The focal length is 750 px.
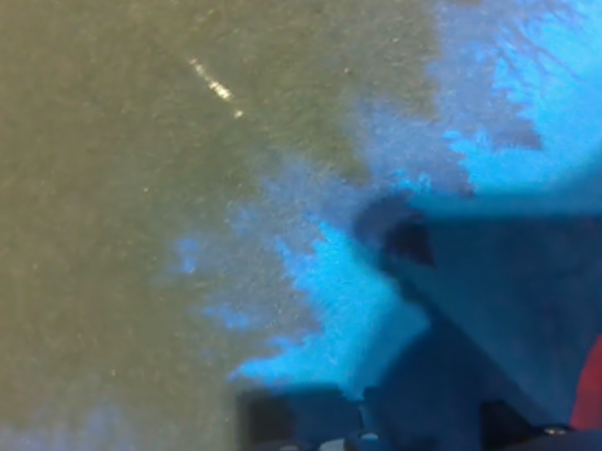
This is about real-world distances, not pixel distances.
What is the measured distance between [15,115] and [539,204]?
163mm

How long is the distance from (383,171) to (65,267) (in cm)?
10.3

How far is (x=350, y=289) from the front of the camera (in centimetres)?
23.6

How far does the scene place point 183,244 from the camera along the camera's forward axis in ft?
0.767

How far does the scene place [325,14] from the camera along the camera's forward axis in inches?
8.98

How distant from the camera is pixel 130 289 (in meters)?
0.235

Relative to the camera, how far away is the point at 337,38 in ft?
0.751

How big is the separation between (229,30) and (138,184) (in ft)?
0.179

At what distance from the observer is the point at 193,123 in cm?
23.0

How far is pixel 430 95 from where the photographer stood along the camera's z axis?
0.757 ft

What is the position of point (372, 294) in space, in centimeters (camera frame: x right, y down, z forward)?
(2.3, 2.2, 23.6)

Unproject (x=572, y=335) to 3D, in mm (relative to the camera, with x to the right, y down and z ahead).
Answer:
(87, 35, 238)

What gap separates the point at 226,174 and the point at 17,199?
64 mm

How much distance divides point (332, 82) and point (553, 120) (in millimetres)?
69

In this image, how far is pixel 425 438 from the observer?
0.790 feet

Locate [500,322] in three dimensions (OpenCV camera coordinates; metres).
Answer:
(0.063, 0.031, 0.237)

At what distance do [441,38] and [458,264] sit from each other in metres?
0.069

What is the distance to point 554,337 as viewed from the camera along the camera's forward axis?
23.8 centimetres
